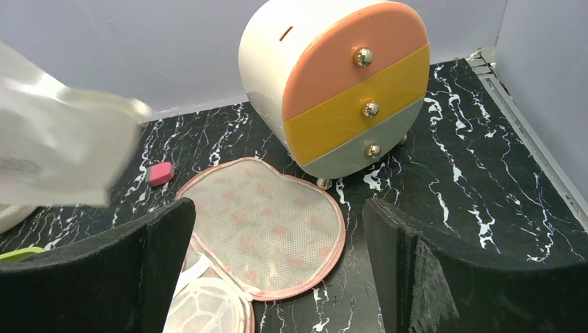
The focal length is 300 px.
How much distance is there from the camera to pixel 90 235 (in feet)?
1.820

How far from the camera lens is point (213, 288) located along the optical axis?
1.350ft

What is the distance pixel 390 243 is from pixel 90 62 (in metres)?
0.813

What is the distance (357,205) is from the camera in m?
0.459

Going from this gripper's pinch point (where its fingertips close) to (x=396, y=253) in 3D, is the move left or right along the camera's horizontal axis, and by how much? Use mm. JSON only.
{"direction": "right", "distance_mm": 44}

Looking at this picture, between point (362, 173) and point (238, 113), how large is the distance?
34.0cm

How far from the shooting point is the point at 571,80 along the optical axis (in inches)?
16.80

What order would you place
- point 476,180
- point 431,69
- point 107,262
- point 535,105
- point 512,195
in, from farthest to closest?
point 431,69
point 535,105
point 476,180
point 512,195
point 107,262

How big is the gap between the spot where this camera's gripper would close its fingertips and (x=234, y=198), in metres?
0.370

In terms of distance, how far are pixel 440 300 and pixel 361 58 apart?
307mm

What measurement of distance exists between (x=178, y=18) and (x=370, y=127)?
0.466 metres

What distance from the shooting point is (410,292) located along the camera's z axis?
94 mm

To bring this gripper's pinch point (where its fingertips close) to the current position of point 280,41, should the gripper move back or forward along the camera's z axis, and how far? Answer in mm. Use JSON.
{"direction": "forward", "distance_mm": 207}

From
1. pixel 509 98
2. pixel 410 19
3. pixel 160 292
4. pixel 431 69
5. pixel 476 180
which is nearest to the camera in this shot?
pixel 160 292

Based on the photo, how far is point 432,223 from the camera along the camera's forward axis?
1.348 ft

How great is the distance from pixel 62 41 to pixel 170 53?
233mm

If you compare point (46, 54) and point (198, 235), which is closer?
point (198, 235)

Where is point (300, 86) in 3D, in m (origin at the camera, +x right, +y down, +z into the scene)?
(0.007, -0.092, 0.334)

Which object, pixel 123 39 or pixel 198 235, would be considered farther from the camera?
pixel 123 39

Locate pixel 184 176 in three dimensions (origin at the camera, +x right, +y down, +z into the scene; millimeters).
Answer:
(-218, 14, 598)

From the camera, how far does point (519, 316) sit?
0.055 metres

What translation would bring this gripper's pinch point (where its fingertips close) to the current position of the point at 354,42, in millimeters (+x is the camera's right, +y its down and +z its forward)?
(75, -158, 183)

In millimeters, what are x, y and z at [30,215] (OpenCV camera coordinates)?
(-563, 98, 636)

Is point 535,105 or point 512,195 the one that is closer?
point 512,195

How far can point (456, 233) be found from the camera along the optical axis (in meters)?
0.394

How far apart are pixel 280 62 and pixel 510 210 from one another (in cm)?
35.6

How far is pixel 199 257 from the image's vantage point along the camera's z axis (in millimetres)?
452
